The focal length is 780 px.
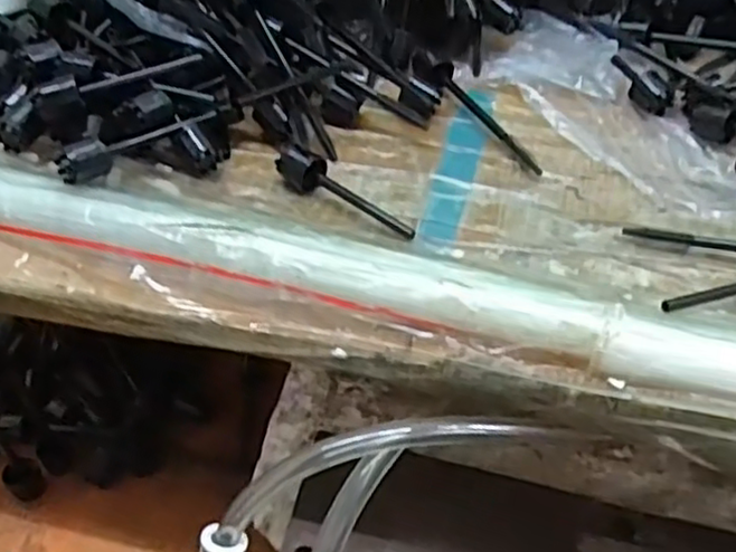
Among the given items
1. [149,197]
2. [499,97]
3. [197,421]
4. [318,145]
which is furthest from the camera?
[197,421]

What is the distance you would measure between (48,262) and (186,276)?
0.174ft

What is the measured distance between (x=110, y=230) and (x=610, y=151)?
200 mm

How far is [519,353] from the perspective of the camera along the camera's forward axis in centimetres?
23.7

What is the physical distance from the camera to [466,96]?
34.5 cm

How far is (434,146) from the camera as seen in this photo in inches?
12.73

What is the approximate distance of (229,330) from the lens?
25.6 cm

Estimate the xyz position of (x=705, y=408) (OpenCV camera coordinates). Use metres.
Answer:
(0.099, 0.039, 0.228)

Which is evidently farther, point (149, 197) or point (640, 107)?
point (640, 107)

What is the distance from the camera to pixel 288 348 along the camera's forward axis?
0.25 meters

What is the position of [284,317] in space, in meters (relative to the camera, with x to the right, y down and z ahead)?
(-0.027, 0.014, 0.252)

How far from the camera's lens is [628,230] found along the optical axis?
0.29 meters

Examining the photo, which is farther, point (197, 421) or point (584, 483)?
point (197, 421)

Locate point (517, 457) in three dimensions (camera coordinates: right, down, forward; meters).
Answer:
(0.062, 0.075, 0.321)

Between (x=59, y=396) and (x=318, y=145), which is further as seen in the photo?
(x=59, y=396)

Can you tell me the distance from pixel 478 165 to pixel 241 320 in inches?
4.77

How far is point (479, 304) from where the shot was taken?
0.781 ft

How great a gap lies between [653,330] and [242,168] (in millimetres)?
170

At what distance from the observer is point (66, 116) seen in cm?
29.7

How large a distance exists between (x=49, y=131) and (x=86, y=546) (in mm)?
184

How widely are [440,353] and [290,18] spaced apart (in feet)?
0.56

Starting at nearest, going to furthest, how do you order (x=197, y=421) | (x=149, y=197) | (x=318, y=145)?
(x=149, y=197) → (x=318, y=145) → (x=197, y=421)

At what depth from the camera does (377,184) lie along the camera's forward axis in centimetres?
30.6
